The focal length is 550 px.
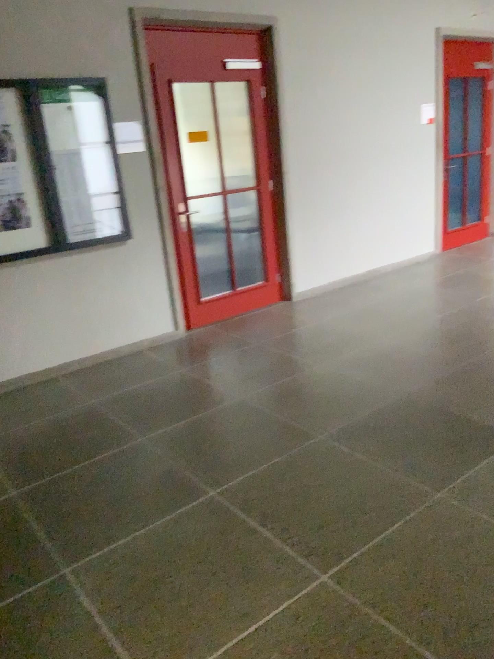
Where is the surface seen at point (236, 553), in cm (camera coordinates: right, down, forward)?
(-3, 87, 207)

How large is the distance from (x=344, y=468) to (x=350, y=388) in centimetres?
89

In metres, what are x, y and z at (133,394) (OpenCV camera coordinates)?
(-0.73, 0.47, 3.60)

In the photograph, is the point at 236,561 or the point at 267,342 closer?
the point at 236,561

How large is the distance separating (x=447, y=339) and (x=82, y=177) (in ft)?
9.47

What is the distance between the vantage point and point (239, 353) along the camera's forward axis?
4141 millimetres

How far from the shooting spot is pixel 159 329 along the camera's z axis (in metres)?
4.58

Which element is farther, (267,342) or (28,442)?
(267,342)

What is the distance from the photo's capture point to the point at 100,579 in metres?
2.01

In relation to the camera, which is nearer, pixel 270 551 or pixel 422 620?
pixel 422 620

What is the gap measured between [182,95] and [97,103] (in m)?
0.77

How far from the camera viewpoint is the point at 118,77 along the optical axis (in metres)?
3.97

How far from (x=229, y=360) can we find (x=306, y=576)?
2.20m

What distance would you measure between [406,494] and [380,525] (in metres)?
0.24

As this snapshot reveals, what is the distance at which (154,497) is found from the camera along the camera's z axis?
97.0 inches

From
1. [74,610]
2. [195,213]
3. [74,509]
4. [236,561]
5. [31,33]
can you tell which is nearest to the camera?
[74,610]

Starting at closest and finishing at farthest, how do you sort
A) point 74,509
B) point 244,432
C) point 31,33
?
point 74,509, point 244,432, point 31,33

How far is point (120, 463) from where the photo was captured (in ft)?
9.07

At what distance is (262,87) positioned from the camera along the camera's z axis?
4844 millimetres

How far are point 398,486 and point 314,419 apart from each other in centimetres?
75

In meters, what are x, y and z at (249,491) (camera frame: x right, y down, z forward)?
(0.02, 0.75, 2.44)

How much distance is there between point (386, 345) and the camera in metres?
4.03

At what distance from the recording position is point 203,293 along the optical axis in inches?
193
